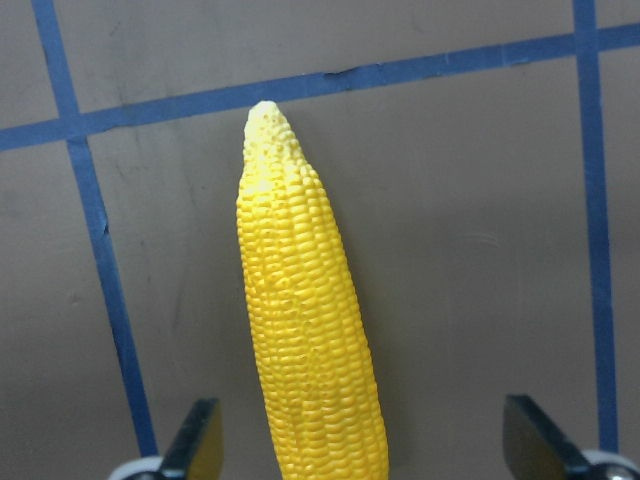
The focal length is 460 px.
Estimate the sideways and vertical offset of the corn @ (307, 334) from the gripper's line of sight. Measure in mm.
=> 19 left, then 18 up
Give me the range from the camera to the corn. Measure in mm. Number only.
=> 186
